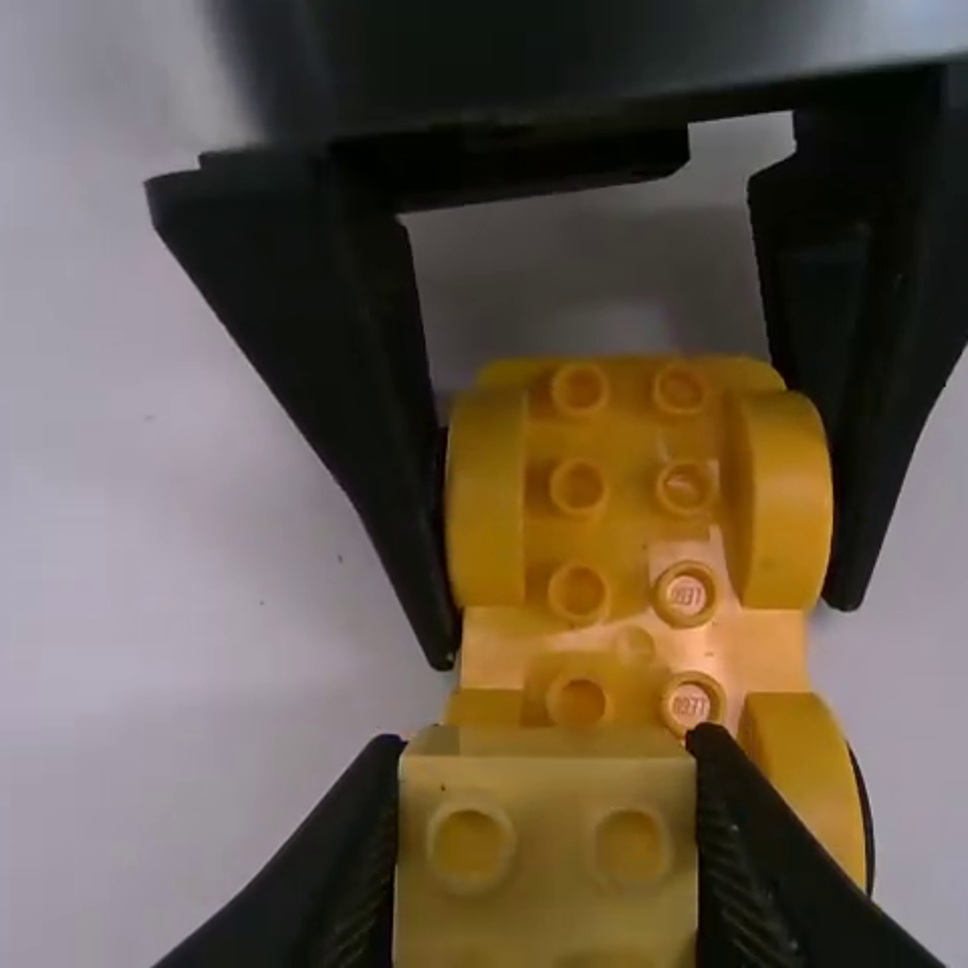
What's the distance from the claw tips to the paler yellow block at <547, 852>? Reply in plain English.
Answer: The straight-line distance between the gripper tips and the paler yellow block at <547, 852> is 0.011 m.
